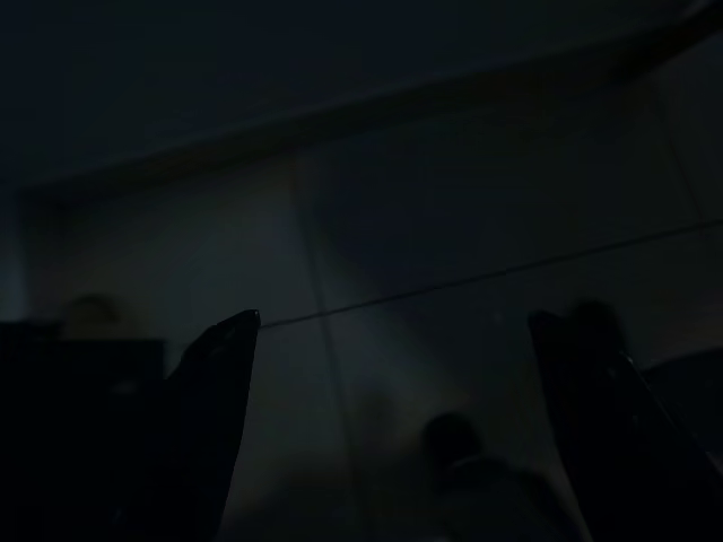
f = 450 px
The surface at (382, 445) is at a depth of 611 mm.
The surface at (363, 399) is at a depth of 622 mm.
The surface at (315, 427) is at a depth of 618 mm.
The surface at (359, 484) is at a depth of 603 mm.
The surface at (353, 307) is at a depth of 648 mm.
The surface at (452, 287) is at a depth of 644 mm.
